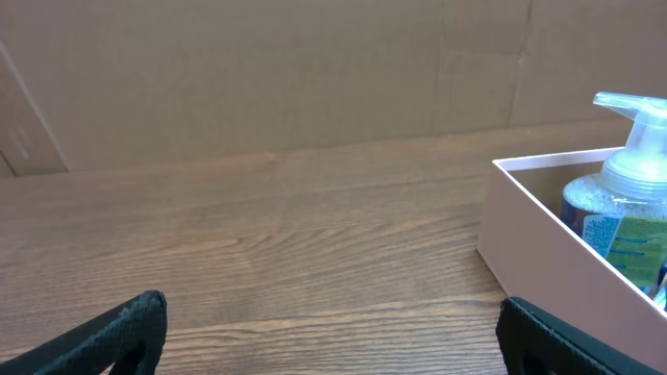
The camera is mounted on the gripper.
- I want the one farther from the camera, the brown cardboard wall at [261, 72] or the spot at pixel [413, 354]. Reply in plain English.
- I think the brown cardboard wall at [261, 72].
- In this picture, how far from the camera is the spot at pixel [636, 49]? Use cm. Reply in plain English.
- Estimated at 57.5cm.
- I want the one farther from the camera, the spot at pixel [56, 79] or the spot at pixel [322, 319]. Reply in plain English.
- My answer is the spot at pixel [56, 79].
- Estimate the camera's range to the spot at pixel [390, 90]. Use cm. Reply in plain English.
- 57.0cm, roughly.
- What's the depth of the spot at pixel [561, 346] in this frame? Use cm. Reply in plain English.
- I'd estimate 7.0cm.
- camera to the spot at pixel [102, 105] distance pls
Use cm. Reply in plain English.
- The depth is 54.0cm.
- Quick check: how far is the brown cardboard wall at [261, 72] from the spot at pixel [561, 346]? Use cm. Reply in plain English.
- I get 54.0cm.
